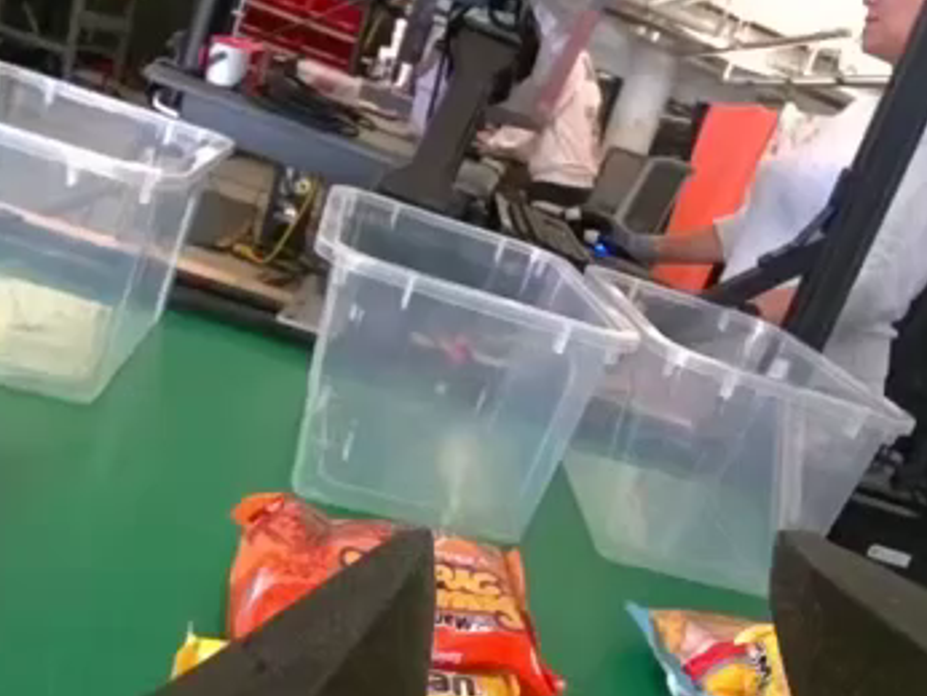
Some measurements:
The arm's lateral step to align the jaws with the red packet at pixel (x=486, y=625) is 3 cm to the left.
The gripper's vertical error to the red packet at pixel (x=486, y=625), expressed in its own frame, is 15 cm down.
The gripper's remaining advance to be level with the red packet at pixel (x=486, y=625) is 21 cm.
